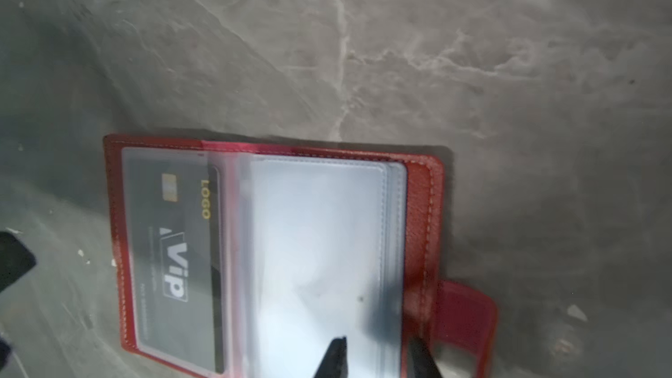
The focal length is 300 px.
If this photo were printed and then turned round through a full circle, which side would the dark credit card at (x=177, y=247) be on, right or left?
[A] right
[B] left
[B]
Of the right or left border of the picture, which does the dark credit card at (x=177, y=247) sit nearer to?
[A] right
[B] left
[B]
